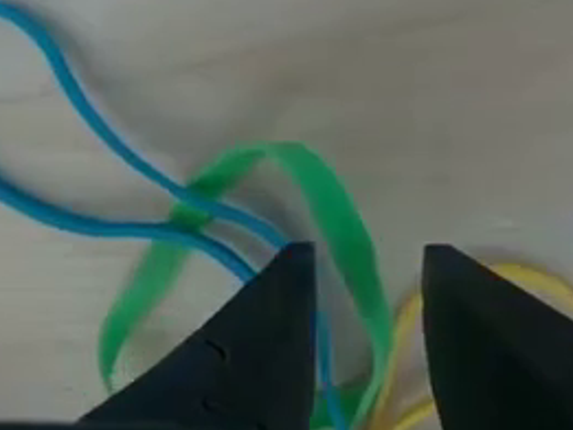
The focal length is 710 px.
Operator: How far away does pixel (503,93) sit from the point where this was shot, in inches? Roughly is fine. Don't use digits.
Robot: four inches
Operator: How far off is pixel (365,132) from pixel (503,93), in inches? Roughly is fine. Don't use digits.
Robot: one inch
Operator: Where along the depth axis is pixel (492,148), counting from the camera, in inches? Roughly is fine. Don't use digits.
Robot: four inches
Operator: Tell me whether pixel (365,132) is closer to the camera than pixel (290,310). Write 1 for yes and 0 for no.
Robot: 0
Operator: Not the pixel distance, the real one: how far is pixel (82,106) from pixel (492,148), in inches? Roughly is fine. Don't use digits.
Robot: three inches
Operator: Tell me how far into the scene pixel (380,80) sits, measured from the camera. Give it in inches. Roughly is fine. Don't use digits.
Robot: four inches
